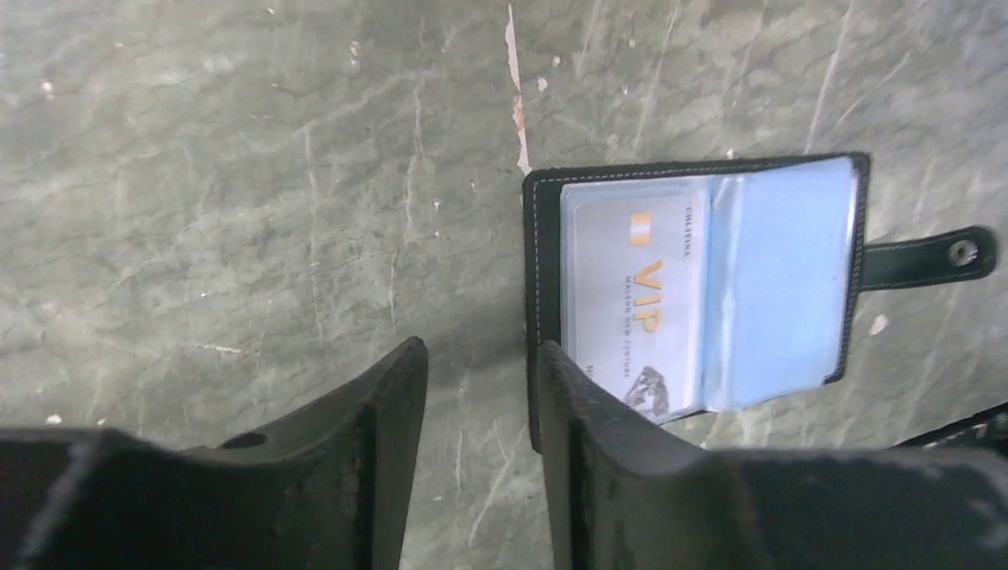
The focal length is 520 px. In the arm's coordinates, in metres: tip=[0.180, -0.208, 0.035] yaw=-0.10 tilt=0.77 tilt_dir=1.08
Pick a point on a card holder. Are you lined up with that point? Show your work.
Card holder: pixel (750, 225)
Spot straight below the gripper: (455, 324)
Error right in the image: about 0.112 m
Error up in the image: about 0.034 m
Image right, in the arm's axes = (cos(yaw), sin(yaw)) = (cos(-0.10), sin(-0.10)) = (0.995, -0.100)
Image up, in the arm's axes = (-sin(yaw), cos(yaw)) = (0.100, 0.995)
Move = error right * image right + error up * image up = 0.112 * (0.995, -0.100) + 0.034 * (0.100, 0.995) = (0.115, 0.023) m
New position = tip + move = (0.180, -0.208) + (0.115, 0.023) = (0.295, -0.185) m
Length of the move = sqrt(0.115^2 + 0.023^2) = 0.117 m
Lined up (within 0.02 m)? 0.117 >= 0.02, so no
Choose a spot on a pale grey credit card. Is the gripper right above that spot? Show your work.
Pale grey credit card: pixel (631, 222)
Spot straight below the gripper: (455, 324)
Error right in the image: about 0.060 m
Error up in the image: about 0.035 m
Image right, in the arm's axes = (cos(yaw), sin(yaw)) = (cos(-0.10), sin(-0.10)) = (0.995, -0.100)
Image up, in the arm's axes = (-sin(yaw), cos(yaw)) = (0.100, 0.995)
Move = error right * image right + error up * image up = 0.060 * (0.995, -0.100) + 0.035 * (0.100, 0.995) = (0.063, 0.029) m
New position = tip + move = (0.180, -0.208) + (0.063, 0.029) = (0.243, -0.179) m
Length of the move = sqrt(0.063^2 + 0.029^2) = 0.069 m
Lined up (within 0.02 m)? 0.069 >= 0.02, so no
